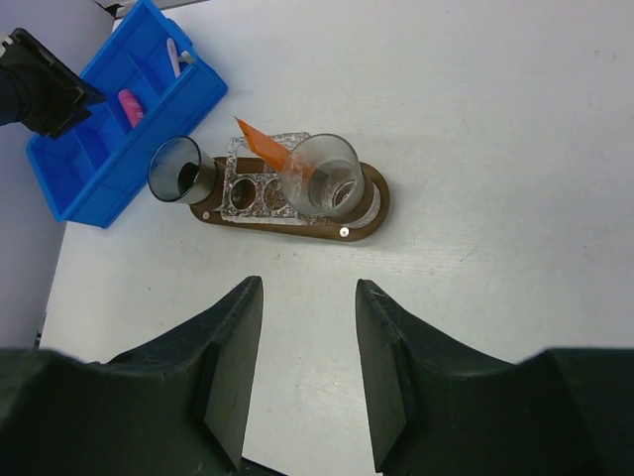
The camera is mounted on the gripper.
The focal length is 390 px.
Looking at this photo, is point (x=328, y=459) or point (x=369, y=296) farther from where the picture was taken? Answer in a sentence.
Given point (x=328, y=459) and point (x=369, y=296), the farther one from the lens is point (x=328, y=459).
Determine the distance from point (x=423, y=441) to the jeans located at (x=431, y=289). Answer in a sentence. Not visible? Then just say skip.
skip
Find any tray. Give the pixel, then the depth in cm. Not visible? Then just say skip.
(x=374, y=210), 44.6 cm
